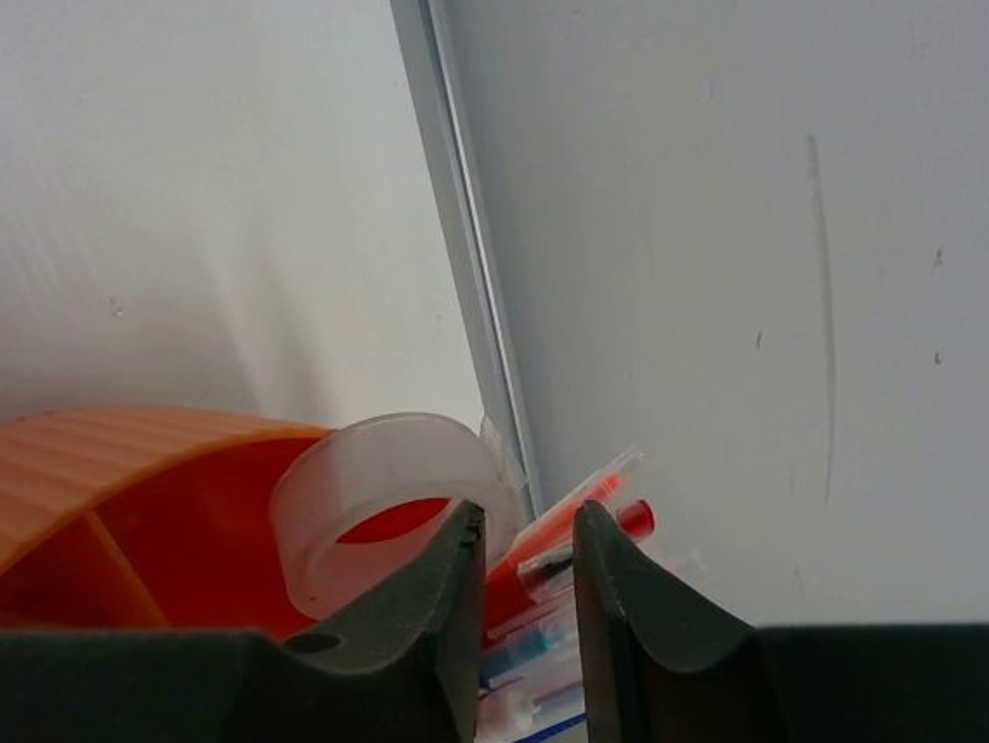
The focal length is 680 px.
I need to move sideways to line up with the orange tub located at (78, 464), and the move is 8cm left.
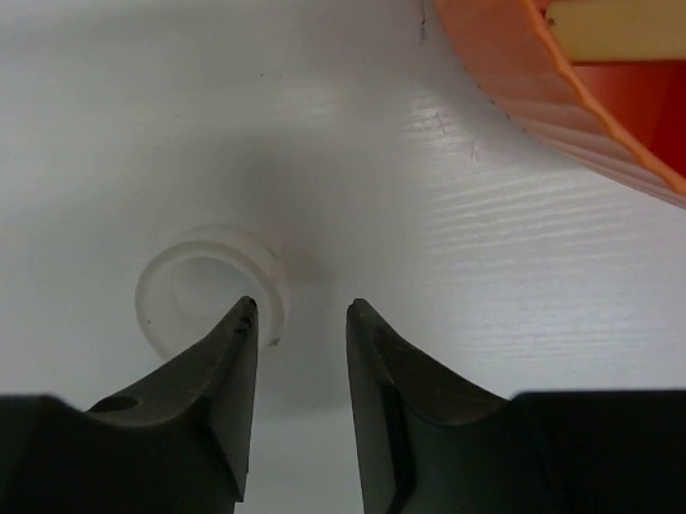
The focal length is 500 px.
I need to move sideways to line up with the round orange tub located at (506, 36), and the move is 3cm right.
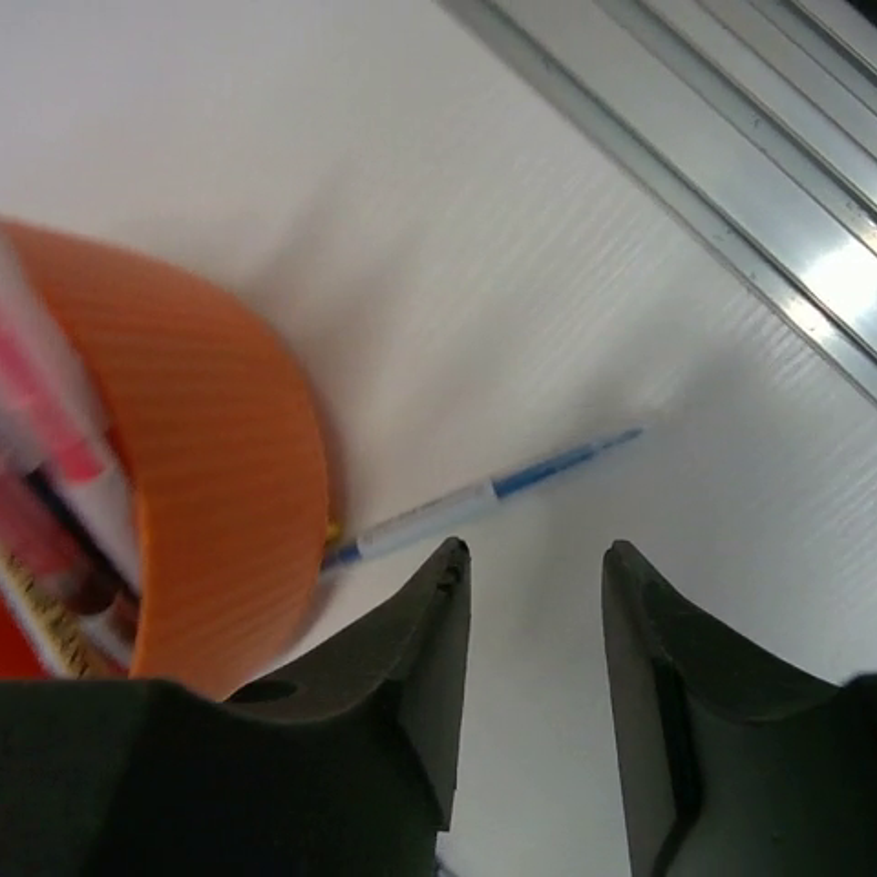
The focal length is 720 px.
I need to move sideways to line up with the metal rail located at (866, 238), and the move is 10cm right.
